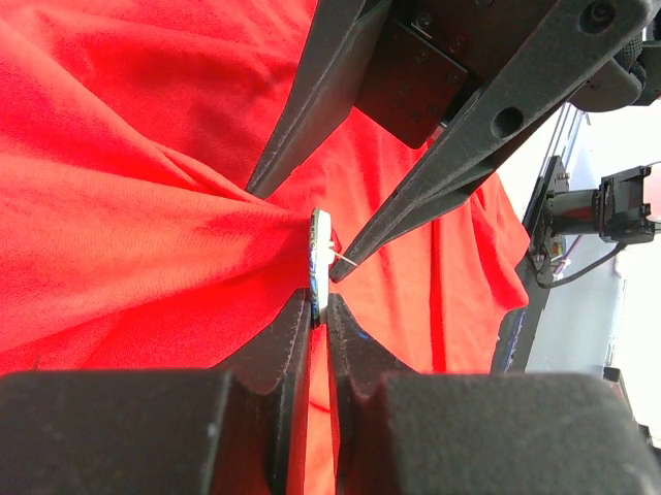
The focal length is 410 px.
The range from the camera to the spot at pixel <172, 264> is 6 in.
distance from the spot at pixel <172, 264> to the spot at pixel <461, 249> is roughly 13 in
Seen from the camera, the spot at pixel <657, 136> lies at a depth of 29 in.
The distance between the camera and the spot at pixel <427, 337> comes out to 14 in.
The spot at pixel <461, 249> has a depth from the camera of 16 in.
